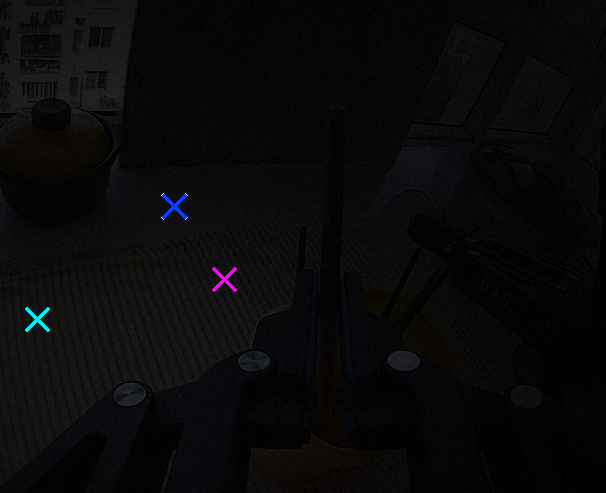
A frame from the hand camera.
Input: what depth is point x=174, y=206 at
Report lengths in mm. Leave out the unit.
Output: 507
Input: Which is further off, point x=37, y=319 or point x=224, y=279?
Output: point x=224, y=279
